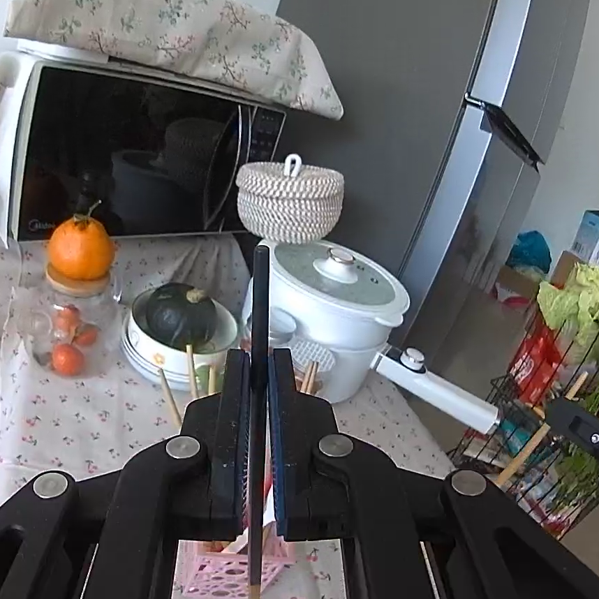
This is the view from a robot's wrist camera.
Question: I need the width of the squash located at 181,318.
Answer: 10 centimeters

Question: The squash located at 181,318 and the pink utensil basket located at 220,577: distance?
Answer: 33 centimeters

